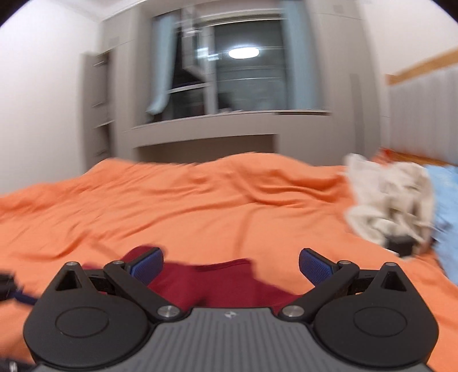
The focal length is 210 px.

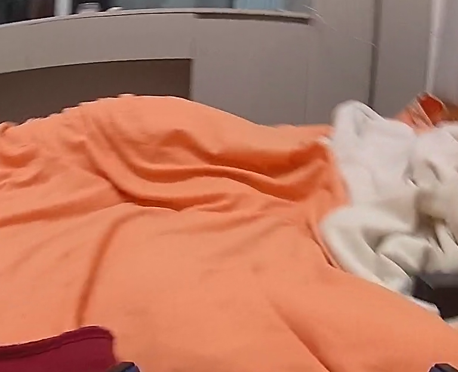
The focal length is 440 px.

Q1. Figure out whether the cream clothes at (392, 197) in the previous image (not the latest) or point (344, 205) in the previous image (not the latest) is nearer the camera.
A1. The cream clothes at (392, 197) in the previous image (not the latest).

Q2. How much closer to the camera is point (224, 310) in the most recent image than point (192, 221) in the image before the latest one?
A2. 11 inches.

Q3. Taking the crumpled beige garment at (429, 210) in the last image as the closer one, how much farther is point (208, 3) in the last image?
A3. 80 inches.

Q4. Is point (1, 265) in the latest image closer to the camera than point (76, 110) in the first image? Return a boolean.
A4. True

